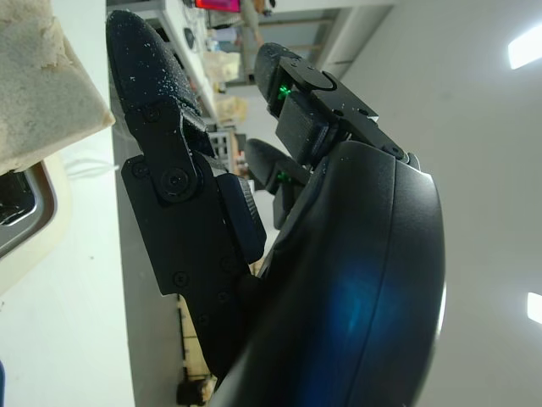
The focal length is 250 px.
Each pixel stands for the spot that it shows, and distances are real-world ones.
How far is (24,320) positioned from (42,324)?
0.03 meters

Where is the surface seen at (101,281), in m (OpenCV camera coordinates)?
(-0.295, 0.151, 0.466)

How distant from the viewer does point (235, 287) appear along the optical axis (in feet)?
0.25

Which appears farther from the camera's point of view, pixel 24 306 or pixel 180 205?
pixel 24 306

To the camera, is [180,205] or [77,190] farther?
[77,190]

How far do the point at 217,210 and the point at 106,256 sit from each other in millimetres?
515

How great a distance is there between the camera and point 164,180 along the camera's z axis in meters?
0.07

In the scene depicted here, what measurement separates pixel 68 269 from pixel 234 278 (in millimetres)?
423

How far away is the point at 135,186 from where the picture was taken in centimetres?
7.7

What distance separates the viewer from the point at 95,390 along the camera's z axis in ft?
1.35

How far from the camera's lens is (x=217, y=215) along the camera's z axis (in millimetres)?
77

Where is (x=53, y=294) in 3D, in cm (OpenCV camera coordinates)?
(-28.6, 13.1, 34.5)

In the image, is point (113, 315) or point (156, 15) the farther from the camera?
point (156, 15)

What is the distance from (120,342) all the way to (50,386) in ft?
0.65

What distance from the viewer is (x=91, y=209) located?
0.45 m

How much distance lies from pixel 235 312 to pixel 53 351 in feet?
1.36

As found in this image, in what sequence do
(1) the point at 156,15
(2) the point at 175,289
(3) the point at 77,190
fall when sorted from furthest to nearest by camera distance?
(1) the point at 156,15
(3) the point at 77,190
(2) the point at 175,289

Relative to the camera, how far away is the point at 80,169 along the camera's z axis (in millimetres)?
418

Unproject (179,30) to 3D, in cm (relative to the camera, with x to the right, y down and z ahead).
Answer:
(-34.7, -71.6, 107.3)

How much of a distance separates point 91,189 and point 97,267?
0.462 ft

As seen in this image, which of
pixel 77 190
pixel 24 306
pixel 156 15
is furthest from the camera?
pixel 156 15

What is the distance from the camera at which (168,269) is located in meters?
0.07

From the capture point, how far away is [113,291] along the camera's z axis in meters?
0.50
